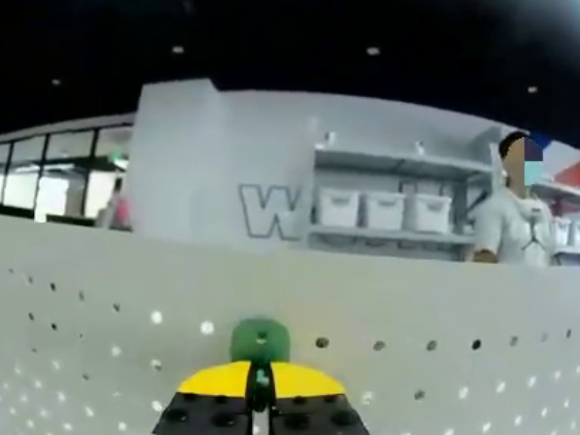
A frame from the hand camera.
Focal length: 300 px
farther of the spot at (270, 153) and the green hook at pixel (258, 338) = the spot at (270, 153)
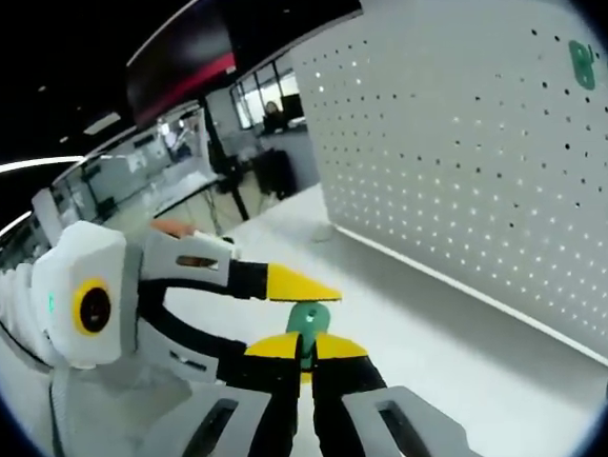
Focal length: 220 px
farther of the spot at (267, 174) and the white table at pixel (460, 369) = the spot at (267, 174)
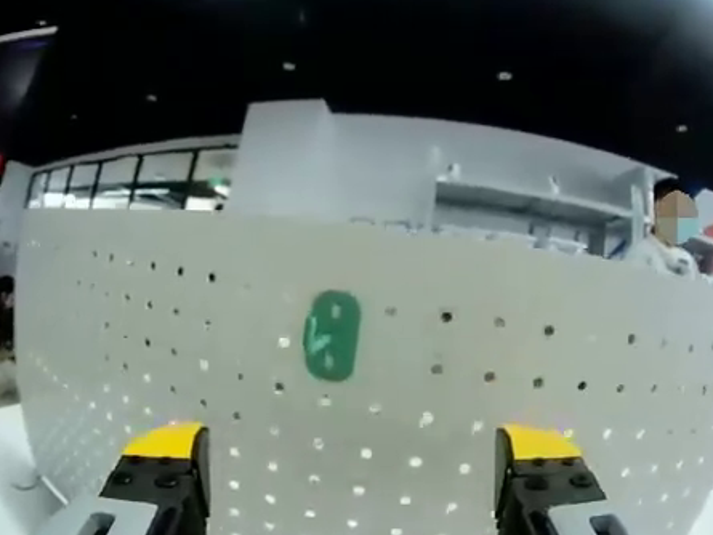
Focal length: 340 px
farther of the spot at (345, 125) and the plate at pixel (475, 422) = the spot at (345, 125)
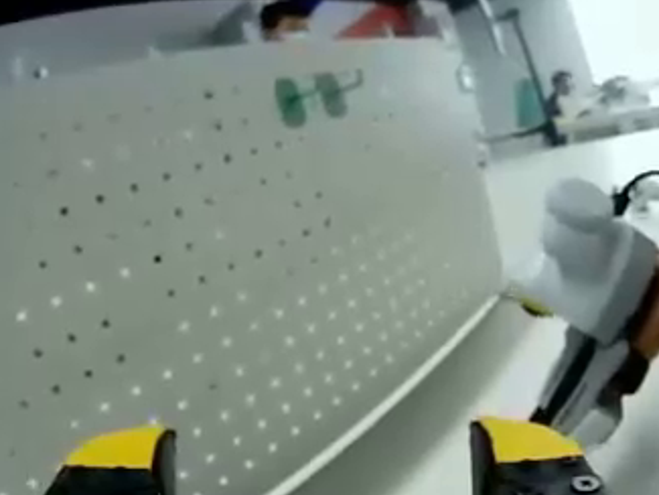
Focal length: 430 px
farther of the white pegboard at pixel (149, 278) and the spot at (528, 445) = the white pegboard at pixel (149, 278)
